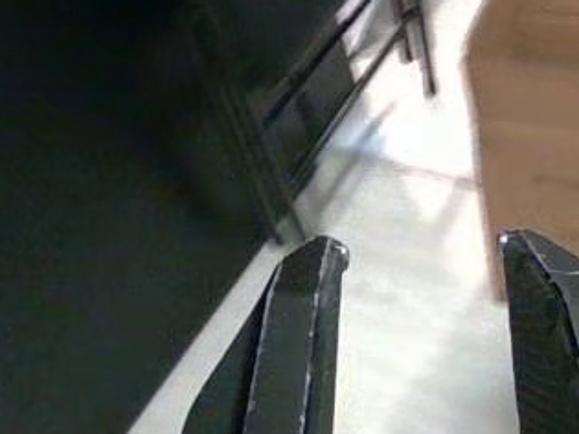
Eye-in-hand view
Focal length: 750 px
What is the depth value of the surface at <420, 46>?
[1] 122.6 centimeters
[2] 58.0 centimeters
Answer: 1
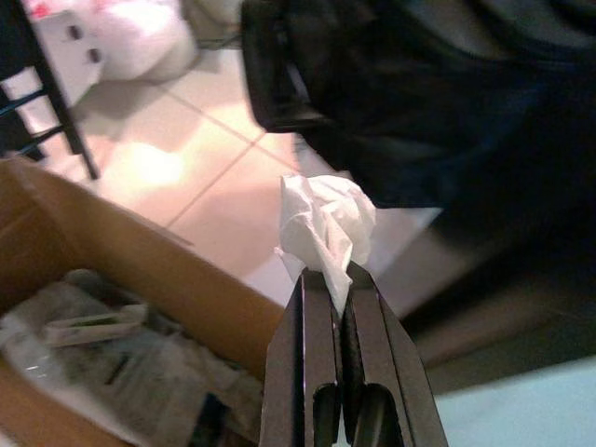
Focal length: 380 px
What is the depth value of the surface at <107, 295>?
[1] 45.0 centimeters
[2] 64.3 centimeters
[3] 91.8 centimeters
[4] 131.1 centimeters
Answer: 2
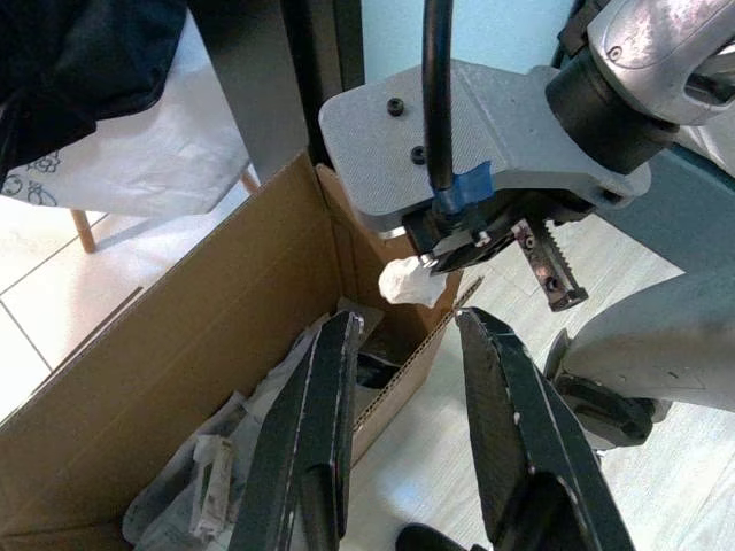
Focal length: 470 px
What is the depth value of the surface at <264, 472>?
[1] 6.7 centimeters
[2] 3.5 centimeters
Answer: 1
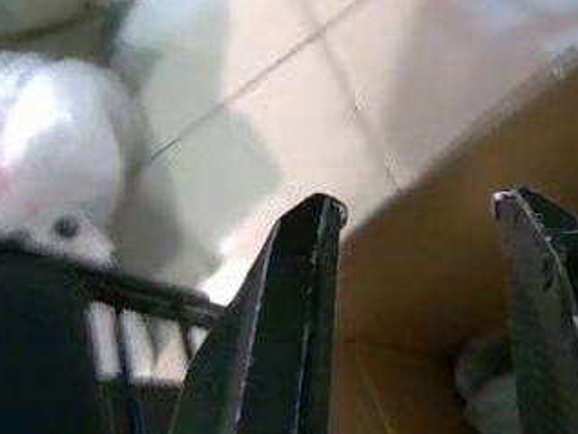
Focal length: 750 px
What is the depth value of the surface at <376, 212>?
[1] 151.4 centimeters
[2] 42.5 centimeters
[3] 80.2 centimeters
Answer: 2
